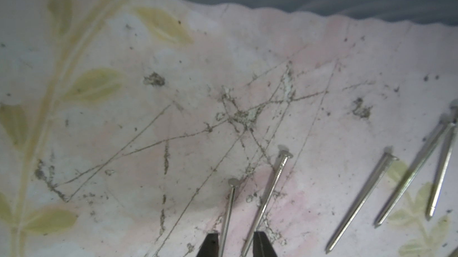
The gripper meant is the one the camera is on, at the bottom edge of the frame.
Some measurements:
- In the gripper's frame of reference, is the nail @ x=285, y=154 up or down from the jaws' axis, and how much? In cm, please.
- up: 3.3 centimeters
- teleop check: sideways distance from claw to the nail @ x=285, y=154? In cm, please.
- right: 2.7 centimeters
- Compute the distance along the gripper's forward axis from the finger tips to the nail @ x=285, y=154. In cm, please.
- 2.8 centimeters
